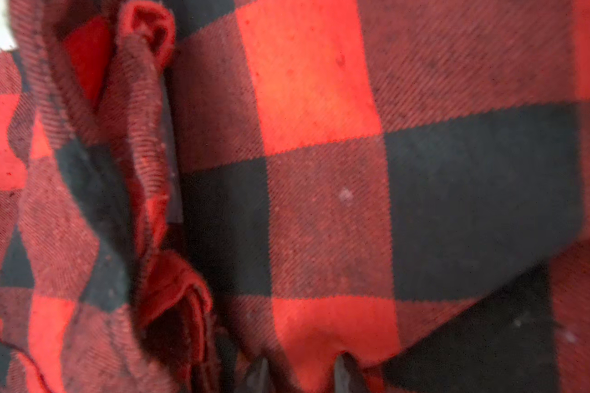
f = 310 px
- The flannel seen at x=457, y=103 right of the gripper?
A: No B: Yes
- B
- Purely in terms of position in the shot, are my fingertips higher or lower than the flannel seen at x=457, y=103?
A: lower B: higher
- A
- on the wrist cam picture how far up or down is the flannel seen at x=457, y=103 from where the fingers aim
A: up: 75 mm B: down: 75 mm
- A
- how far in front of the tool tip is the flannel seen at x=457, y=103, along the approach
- 6 mm
